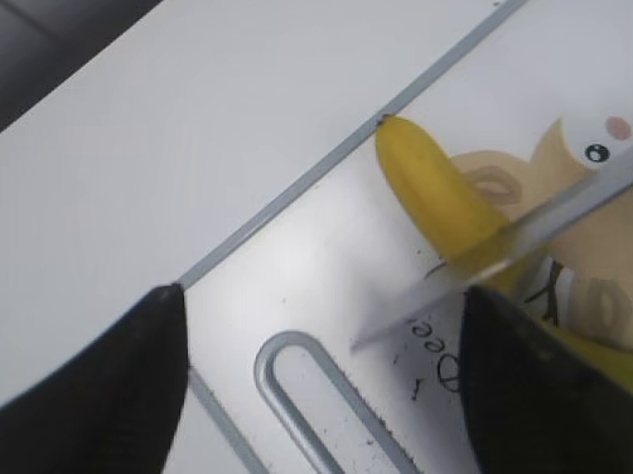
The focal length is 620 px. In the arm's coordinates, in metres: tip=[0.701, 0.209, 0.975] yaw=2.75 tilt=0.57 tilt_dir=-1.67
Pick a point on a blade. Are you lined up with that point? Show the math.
Blade: at (560, 217)
Spot straight below the gripper: (385, 303)
Gap right in the image ≈ 0.083 m
Gap up in the image ≈ 0.042 m
Image right, in the arm's axes = (cos(yaw), sin(yaw)) = (cos(2.75), sin(2.75)) = (-0.924, 0.382)
Image up, in the arm's axes = (-sin(yaw), cos(yaw)) = (-0.382, -0.924)
Move = gap right × image right + gap up × image up = 0.083 × (-0.924, 0.382) + 0.042 × (-0.382, -0.924) = (-0.093, -0.007) m
Target = tip + move = (0.701, 0.209) + (-0.093, -0.007) = (0.608, 0.202) m
Distance to move = √((-0.093)² + (-0.007)²) = 0.093 m
Lined up (within 0.02 m)? 0.093 ≥ 0.02, so no
